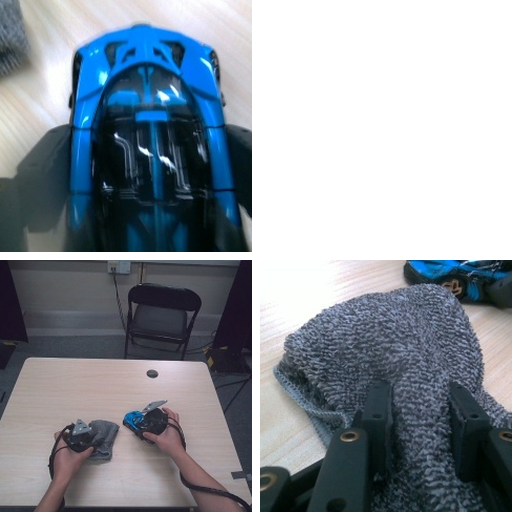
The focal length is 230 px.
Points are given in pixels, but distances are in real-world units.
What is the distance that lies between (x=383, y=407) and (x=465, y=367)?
0.139 feet

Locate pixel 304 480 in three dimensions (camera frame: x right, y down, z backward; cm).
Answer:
(-2.3, 2.6, -6.4)

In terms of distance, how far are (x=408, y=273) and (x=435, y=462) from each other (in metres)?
0.16

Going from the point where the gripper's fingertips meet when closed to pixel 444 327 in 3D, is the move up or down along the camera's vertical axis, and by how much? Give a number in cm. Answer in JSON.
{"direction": "up", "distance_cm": 3.3}

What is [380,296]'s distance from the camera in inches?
3.98

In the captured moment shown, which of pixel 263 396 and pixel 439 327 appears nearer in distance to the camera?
pixel 439 327

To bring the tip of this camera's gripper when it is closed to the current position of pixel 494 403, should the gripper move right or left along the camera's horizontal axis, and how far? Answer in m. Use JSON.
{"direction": "right", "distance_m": 0.039}

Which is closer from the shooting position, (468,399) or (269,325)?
(468,399)

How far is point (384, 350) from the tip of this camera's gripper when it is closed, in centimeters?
3.4

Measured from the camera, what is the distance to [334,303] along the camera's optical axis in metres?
0.17

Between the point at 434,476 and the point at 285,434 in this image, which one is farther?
the point at 285,434

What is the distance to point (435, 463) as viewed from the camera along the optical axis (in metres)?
0.07

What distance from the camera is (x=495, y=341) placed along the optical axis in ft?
0.52

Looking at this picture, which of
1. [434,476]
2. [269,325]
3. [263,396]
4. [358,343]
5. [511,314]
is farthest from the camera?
[511,314]

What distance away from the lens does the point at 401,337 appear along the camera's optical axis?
0.302 feet

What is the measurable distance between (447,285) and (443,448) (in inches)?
5.41

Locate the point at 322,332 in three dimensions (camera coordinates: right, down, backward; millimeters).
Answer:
(-26, -22, -96)

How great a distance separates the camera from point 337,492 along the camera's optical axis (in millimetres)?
49

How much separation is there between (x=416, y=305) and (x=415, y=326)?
1.3 centimetres

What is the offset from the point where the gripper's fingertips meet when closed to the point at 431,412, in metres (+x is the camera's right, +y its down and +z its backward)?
(0.002, 0.002, 0.033)

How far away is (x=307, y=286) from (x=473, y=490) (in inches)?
6.90

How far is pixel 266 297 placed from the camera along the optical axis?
0.17m

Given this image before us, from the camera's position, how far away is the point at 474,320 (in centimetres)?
16.8

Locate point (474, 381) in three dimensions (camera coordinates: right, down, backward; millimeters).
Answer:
(38, -2, -96)

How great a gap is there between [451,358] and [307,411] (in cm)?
6.6

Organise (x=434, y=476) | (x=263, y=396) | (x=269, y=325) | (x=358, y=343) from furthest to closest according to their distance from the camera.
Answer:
(x=269, y=325), (x=263, y=396), (x=358, y=343), (x=434, y=476)

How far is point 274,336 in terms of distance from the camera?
147mm
